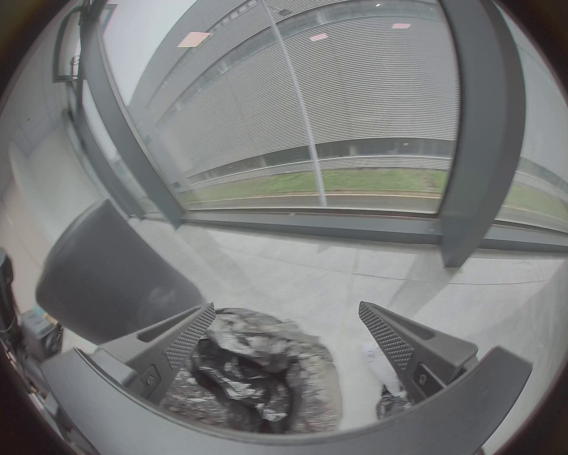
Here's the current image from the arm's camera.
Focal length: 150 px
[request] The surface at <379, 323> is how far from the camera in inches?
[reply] 2.6 inches
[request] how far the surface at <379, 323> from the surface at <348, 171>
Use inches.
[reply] 17.5 inches
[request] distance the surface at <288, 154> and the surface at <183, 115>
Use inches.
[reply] 18.9 inches
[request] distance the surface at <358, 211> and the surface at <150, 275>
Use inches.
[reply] 25.1 inches
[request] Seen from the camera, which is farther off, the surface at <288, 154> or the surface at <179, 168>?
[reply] the surface at <179, 168>
